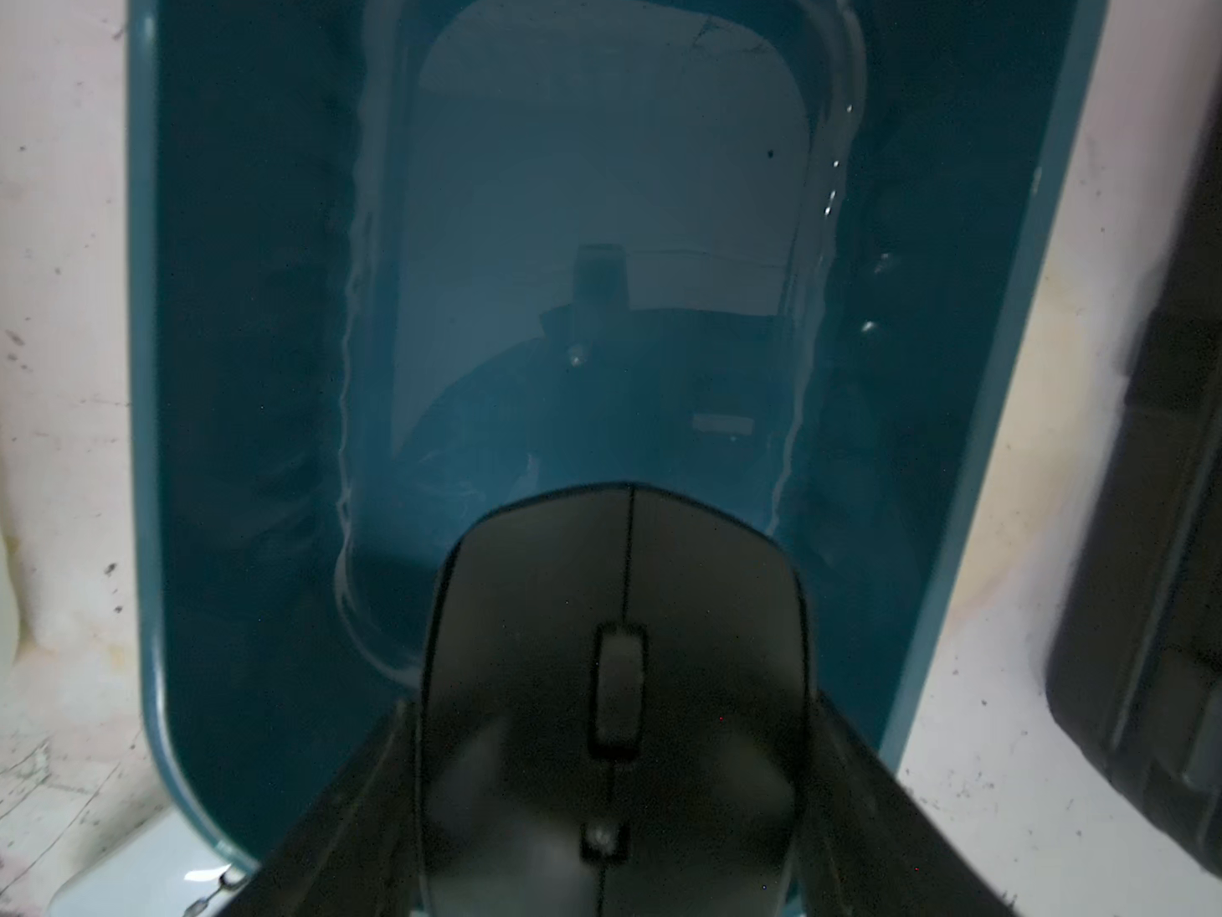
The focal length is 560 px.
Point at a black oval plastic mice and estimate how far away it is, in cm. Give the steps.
Position in the image: (619, 677)
Opposite edges: (422, 701), (808, 701)
Apparent span = 808 − 422 = 386 px
Physical span ≈ 5.4 cm
Distance = focal length × physical span ÷ apparent span = 560 × 5.4 ÷ 386 = 7.8 cm
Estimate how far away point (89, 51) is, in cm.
15.8
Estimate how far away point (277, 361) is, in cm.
13.9
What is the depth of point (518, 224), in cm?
16.2
